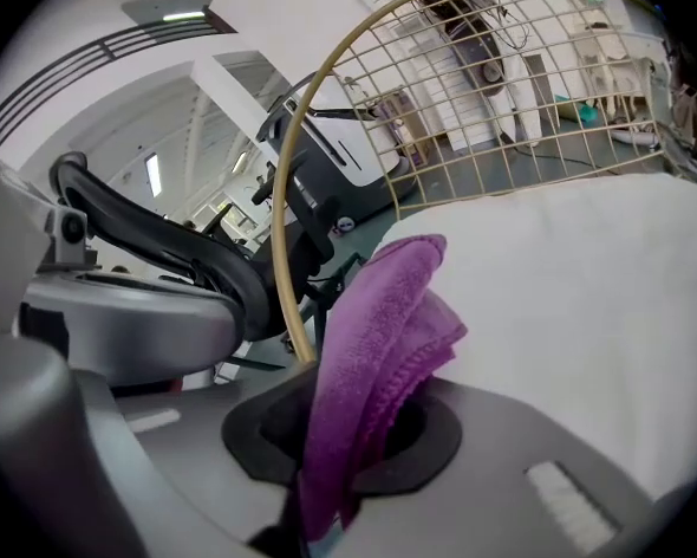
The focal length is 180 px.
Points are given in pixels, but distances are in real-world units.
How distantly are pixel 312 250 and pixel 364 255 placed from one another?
23.17 inches

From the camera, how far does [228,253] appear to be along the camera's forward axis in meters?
0.349

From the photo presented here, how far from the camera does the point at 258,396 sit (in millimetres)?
56

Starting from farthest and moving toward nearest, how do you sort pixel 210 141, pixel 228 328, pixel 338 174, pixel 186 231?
pixel 210 141 → pixel 338 174 → pixel 186 231 → pixel 228 328

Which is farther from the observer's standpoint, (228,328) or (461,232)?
(461,232)

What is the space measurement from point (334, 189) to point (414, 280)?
50.55 inches

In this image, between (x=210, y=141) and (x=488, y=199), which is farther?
(x=210, y=141)

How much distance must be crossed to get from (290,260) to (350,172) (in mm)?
902

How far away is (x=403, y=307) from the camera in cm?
7.3

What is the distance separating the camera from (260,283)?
1.247ft

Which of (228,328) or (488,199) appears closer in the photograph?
(228,328)

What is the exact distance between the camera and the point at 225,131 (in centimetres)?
277.5

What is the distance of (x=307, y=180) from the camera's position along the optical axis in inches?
46.04

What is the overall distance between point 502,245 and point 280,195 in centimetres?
22.8

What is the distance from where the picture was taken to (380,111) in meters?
1.117

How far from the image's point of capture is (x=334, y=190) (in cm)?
119.3

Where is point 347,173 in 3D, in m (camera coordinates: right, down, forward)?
(-0.002, -0.702, 1.076)

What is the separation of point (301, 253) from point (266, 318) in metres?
0.201

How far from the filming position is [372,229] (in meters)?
1.177

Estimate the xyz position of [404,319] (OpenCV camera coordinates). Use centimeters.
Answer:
(2.4, 1.7, 7.3)

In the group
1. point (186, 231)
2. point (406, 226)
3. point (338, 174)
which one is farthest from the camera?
point (338, 174)

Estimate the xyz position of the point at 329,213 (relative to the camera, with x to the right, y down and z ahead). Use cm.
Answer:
(-6.7, -22.6, 58.9)

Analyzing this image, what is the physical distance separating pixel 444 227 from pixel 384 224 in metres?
1.020
